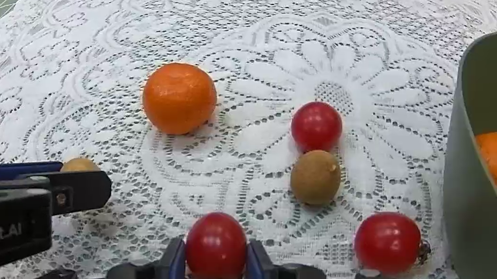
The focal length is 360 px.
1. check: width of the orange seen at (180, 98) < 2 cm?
Nope
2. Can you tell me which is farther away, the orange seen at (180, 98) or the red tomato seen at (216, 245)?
From the camera's viewpoint, the farther of the orange seen at (180, 98) and the red tomato seen at (216, 245) is the orange.
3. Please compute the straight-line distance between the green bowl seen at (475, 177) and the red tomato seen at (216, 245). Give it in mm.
Taking depth into account, the green bowl seen at (475, 177) and the red tomato seen at (216, 245) are 102 mm apart.
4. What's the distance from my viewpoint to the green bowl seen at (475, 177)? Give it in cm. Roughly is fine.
From where the picture was taken, the green bowl seen at (475, 177) is about 10 cm away.
